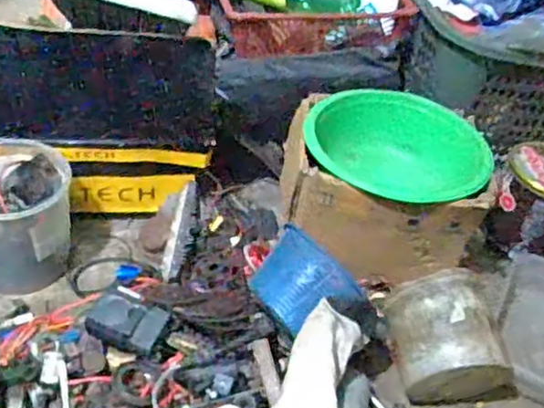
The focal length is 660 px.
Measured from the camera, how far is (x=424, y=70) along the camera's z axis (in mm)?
1167

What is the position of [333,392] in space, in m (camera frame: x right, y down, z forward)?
(0.070, 0.216, 0.763)

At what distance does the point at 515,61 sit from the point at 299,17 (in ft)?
1.17

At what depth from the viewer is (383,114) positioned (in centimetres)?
103.0

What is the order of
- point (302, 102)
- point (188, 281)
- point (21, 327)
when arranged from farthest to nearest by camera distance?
1. point (302, 102)
2. point (188, 281)
3. point (21, 327)

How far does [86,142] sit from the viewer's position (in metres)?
1.02

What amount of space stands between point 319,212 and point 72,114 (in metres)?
0.41

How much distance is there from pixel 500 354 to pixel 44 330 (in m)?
0.60

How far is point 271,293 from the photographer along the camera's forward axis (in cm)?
83.7

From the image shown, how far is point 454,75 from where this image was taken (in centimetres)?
114.4

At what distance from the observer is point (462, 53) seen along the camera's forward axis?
110.9 cm

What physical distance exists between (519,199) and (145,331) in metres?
0.64

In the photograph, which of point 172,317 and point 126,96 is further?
point 126,96

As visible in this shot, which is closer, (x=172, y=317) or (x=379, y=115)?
(x=172, y=317)

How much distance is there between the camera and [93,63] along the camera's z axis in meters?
0.99

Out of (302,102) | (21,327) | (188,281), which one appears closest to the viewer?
(21,327)

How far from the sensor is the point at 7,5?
1.03m

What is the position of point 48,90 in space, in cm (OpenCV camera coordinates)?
(-33.5, -17.0, 98.0)

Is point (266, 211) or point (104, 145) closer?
point (104, 145)

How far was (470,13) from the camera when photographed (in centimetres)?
117.6

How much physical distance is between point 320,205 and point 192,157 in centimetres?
24.4

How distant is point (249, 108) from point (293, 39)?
0.14 m

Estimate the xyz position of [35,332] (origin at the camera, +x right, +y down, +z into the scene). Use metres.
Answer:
(-0.317, 0.172, 0.873)
